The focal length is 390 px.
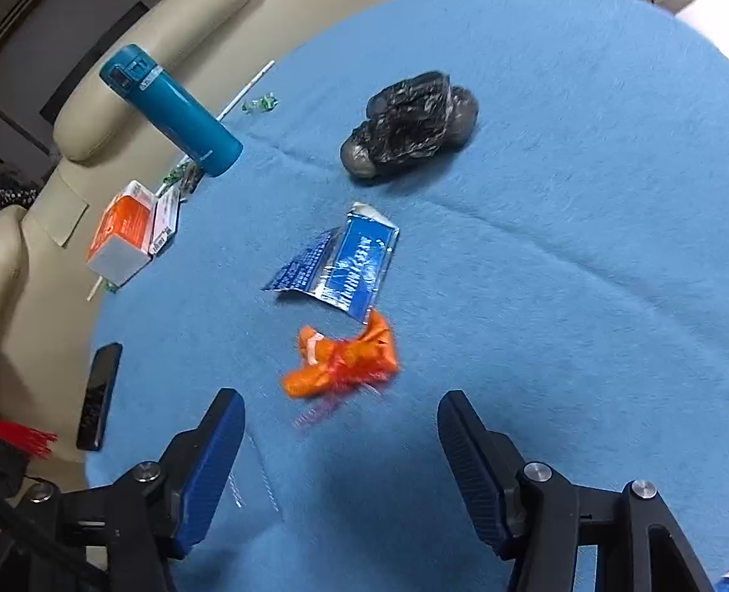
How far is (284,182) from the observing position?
1.195ft

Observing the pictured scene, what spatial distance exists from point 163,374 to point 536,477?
1.094 ft

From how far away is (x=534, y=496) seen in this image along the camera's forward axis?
0.235 ft

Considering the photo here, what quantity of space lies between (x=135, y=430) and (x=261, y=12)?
29.33 inches

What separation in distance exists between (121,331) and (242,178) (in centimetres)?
23.8

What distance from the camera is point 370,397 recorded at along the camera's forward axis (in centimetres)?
21.3

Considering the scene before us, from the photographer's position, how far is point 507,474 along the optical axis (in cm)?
7.9

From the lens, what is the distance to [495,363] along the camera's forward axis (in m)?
0.188

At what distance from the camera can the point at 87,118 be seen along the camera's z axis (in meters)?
0.501

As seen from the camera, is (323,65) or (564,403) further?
(323,65)

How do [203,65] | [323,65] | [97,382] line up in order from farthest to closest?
[203,65], [323,65], [97,382]

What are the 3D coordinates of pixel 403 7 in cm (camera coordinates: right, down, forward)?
(6.8, -44.2, 47.0)

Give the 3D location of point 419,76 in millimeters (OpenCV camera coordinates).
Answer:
(44, -165, 257)

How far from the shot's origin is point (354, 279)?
242 millimetres

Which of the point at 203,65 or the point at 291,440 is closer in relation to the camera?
the point at 291,440

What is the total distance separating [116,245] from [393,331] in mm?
398

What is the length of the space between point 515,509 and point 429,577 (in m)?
0.118

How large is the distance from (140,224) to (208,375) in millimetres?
298

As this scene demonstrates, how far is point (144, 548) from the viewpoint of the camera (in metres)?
0.052

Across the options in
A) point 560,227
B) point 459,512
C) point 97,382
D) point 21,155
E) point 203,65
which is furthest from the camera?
point 21,155

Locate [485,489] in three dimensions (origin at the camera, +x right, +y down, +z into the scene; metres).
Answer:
(0.029, 0.045, 0.079)

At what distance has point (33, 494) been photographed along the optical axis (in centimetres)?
5.6

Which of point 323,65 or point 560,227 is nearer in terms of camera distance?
point 560,227
